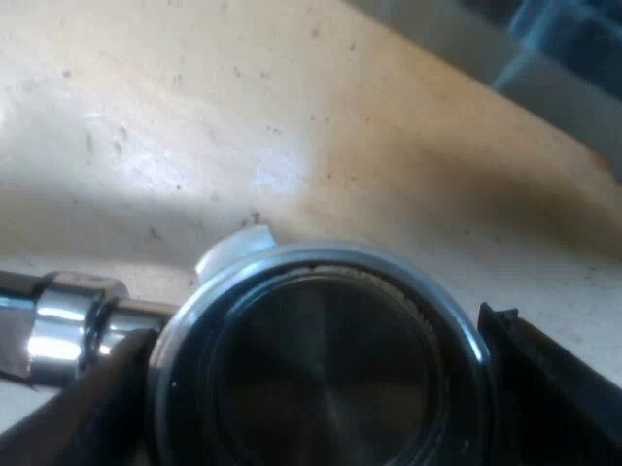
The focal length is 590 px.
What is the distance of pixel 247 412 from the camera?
4.13 inches

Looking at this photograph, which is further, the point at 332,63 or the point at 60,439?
the point at 332,63

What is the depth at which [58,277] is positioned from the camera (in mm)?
133

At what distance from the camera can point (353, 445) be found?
106mm

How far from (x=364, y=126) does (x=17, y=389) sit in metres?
0.14

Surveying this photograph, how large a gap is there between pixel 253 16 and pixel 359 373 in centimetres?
11.0

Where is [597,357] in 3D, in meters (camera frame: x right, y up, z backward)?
(0.084, -0.035, -0.181)

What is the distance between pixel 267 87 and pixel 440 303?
0.10 meters

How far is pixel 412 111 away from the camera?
0.17 m

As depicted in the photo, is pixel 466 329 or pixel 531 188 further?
pixel 531 188

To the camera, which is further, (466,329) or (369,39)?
(369,39)

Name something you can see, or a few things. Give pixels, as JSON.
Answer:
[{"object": "locking lug", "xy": [233, 249]}]

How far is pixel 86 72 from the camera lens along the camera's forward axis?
0.17 m

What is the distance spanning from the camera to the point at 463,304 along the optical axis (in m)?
0.18

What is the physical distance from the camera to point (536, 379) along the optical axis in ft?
0.29

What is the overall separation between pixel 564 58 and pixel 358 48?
66 millimetres

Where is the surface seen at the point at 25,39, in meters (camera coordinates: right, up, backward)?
(-0.086, 0.060, -0.174)

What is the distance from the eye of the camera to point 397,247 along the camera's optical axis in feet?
0.59
